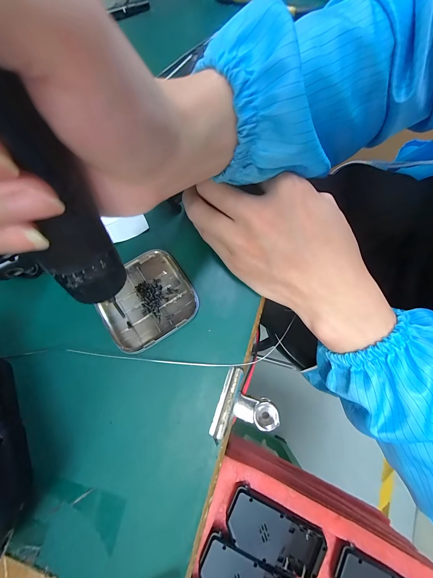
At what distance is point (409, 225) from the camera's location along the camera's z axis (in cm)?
33.9

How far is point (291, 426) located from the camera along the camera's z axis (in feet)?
2.253

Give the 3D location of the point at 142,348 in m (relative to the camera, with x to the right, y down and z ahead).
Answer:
(-0.057, 0.046, 0.194)

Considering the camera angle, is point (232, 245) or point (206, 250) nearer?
point (232, 245)

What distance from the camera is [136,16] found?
0.284 m

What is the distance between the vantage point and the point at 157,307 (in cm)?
20.5

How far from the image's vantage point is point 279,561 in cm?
28.9

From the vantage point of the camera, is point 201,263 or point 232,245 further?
point 201,263

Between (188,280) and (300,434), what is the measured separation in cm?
65.6

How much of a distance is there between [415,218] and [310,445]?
1.954ft

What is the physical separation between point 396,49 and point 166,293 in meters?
0.241

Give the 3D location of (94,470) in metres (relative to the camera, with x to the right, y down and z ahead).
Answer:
(-0.088, 0.131, 0.183)

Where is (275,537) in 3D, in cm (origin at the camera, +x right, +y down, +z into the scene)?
(6.7, 28.4, 29.0)

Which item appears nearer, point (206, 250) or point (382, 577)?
point (206, 250)

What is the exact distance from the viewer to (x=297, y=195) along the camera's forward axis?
15.9 centimetres

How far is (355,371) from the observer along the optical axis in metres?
0.186

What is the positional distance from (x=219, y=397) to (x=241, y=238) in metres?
0.118

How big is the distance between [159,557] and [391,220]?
17.01 inches

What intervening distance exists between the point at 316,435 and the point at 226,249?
0.680 m

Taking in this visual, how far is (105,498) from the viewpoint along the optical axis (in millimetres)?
177

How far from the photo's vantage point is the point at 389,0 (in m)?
0.168
